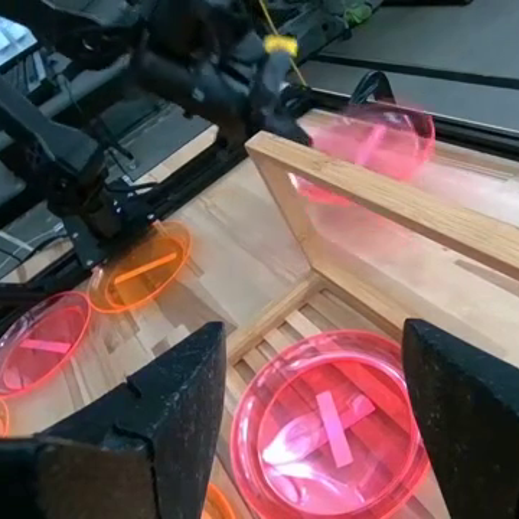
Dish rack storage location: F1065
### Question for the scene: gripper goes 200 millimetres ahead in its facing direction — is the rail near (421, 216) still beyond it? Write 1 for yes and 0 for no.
0

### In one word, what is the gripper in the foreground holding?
Nothing

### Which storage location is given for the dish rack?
F1065

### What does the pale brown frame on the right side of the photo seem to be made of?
It seems to be made of wood.

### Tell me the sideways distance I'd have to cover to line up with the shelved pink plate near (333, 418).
37 millimetres right

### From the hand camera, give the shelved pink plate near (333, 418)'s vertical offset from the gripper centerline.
185 millimetres down

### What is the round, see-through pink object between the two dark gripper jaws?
It is a clear pink plate or shallow dish.

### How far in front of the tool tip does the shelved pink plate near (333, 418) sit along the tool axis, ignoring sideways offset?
approx. 199 millimetres

